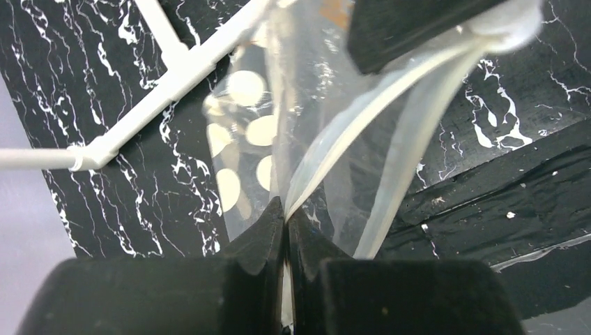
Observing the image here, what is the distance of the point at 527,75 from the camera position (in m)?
0.272

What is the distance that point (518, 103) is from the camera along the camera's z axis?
0.276 metres

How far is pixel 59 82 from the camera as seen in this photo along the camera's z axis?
0.457 metres

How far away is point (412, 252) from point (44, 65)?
1.939ft

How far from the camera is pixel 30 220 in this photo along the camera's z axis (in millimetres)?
461

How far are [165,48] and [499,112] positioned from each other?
0.368 m

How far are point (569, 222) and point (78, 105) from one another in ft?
2.024

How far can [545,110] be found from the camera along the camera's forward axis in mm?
270

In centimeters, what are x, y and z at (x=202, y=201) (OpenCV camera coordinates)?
(-11.4, 4.0, 39.1)

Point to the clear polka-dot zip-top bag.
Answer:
[243,133]

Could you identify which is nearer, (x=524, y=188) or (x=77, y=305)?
(x=77, y=305)

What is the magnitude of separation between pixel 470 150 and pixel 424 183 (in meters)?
0.053

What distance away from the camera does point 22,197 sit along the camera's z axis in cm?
46.5

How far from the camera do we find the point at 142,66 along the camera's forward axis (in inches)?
15.98

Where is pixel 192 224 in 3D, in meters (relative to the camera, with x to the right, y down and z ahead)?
(-0.129, 0.071, 0.399)

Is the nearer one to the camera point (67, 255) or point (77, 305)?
point (77, 305)

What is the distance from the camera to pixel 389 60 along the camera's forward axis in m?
0.096

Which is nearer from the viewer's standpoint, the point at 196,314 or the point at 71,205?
the point at 196,314
